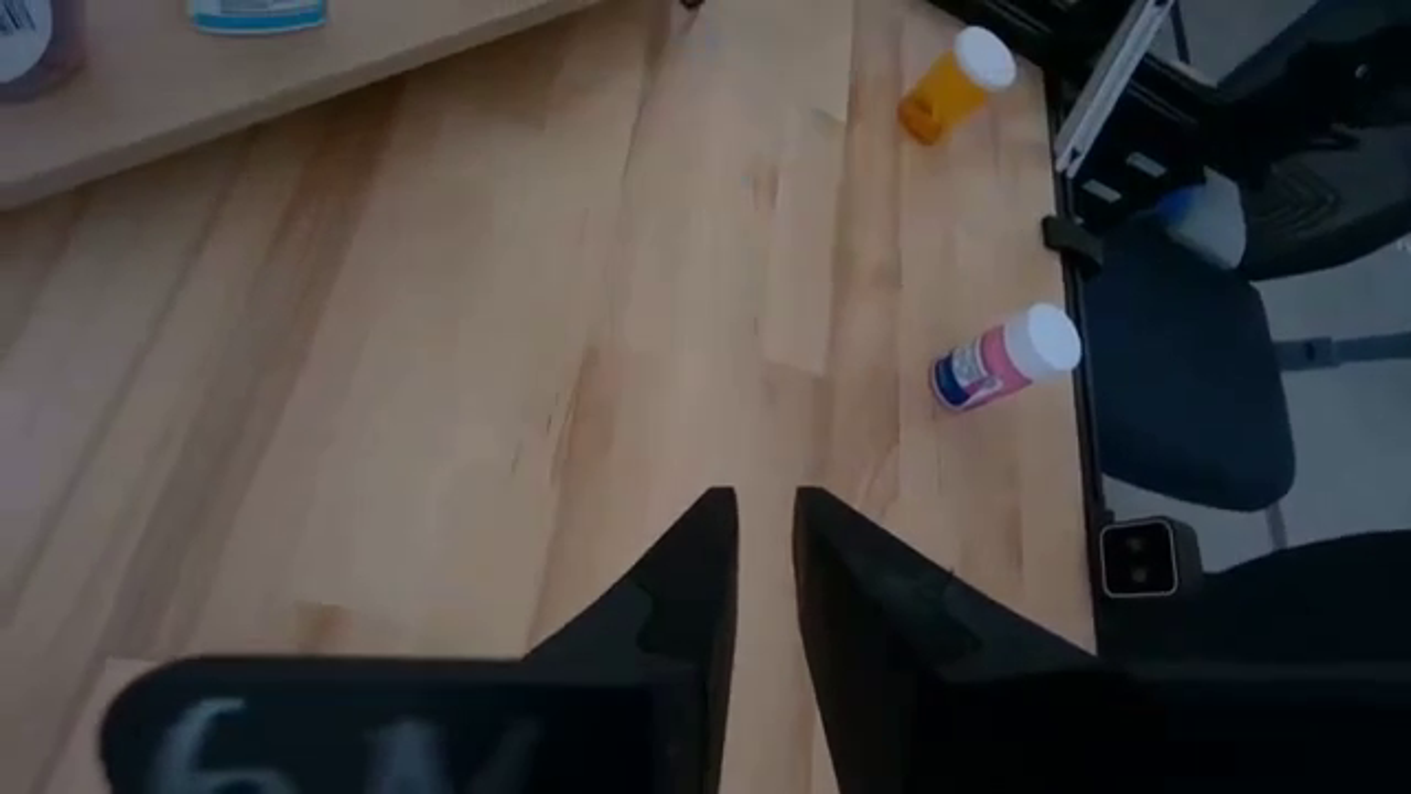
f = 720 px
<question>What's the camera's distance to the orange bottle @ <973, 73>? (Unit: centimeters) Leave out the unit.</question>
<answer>44.8</answer>
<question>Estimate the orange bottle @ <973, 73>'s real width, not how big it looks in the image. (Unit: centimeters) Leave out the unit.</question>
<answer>4.2</answer>
